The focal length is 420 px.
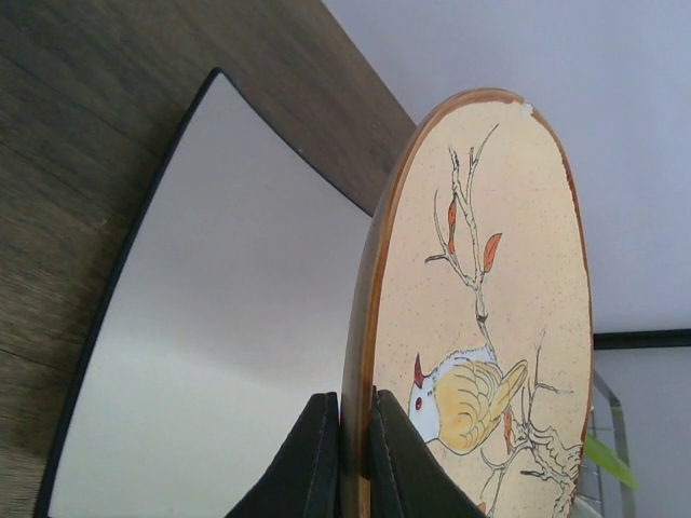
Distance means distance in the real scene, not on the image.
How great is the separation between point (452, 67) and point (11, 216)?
0.38 metres

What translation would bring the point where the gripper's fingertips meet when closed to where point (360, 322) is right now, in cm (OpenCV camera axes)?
(0.1, -2.3, -1.0)

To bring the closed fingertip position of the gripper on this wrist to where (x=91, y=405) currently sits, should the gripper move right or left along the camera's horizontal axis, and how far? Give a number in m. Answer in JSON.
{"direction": "left", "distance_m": 0.096}

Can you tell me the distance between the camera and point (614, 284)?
2.361 feet

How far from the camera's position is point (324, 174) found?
1.072 ft

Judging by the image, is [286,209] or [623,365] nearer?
[286,209]

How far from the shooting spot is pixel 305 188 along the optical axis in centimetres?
27.6

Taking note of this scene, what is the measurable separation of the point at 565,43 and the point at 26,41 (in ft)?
1.27

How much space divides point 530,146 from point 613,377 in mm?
918

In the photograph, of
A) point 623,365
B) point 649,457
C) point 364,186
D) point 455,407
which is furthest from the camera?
point 623,365

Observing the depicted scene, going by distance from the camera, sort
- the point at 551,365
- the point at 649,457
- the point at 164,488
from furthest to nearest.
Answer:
the point at 649,457 > the point at 551,365 > the point at 164,488

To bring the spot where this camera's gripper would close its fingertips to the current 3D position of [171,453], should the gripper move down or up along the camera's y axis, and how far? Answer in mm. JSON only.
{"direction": "down", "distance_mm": 43}

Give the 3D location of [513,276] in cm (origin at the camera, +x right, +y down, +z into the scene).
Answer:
(6.8, 0.6, 17.7)

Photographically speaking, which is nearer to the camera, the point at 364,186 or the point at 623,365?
the point at 364,186

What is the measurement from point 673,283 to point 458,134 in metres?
0.75

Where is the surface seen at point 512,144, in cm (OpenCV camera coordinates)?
(6.1, -4.5, 15.8)

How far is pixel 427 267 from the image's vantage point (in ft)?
0.41

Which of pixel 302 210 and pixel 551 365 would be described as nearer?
pixel 551 365

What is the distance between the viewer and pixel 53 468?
139 millimetres

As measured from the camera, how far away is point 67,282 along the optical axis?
17.5cm

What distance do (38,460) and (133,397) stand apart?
4.0cm

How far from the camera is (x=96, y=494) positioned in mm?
147

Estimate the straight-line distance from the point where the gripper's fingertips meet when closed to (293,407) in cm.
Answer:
14.8

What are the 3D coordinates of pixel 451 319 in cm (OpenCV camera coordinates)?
(3.3, 1.9, 13.9)

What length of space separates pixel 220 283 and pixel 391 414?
150 mm

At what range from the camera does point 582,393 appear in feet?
0.71

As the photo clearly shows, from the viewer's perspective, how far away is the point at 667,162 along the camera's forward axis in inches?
18.28
